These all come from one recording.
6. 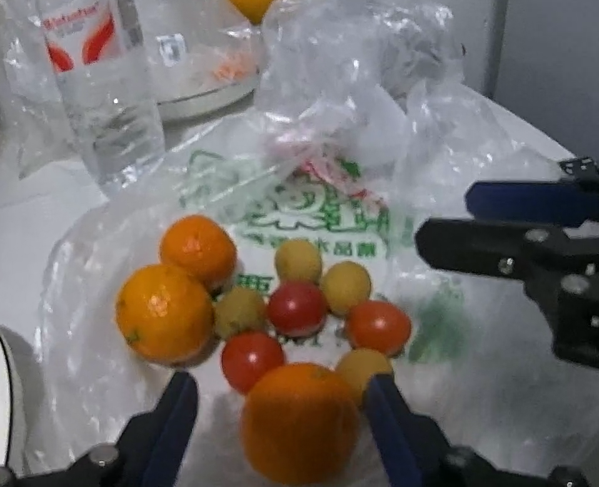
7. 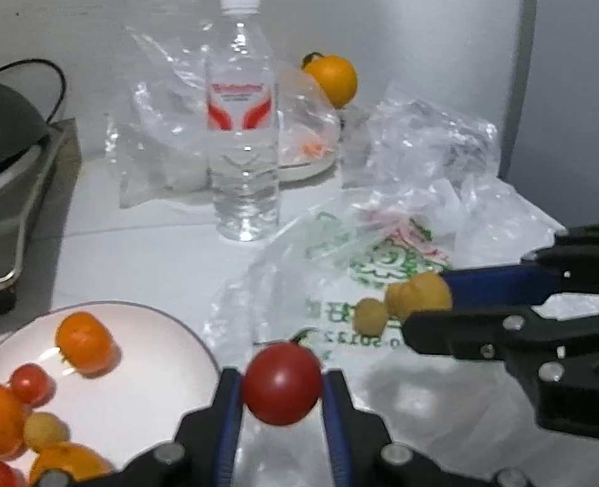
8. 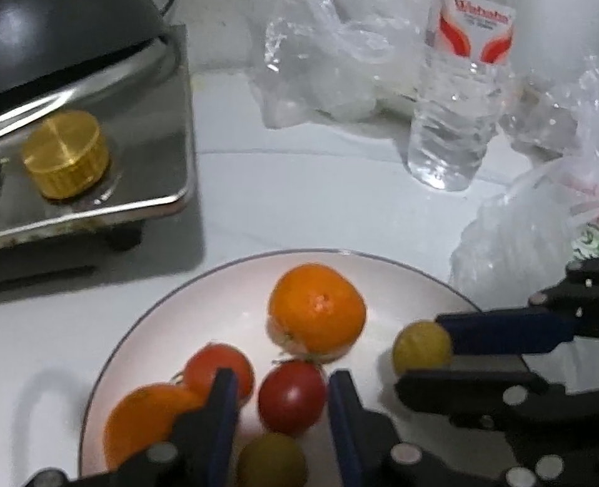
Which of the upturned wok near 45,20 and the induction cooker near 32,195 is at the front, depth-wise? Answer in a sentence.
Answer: That's the induction cooker.
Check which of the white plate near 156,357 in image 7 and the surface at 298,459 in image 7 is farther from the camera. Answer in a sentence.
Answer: That's the white plate near 156,357 in image 7.
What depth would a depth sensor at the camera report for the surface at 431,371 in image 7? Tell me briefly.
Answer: 24.3 cm from the camera.
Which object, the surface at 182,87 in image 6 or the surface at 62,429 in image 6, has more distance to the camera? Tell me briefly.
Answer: The surface at 182,87 in image 6, I'd say.
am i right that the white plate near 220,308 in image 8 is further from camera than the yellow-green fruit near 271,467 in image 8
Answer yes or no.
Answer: yes
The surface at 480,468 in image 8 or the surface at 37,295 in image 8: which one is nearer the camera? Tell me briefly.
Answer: the surface at 480,468 in image 8
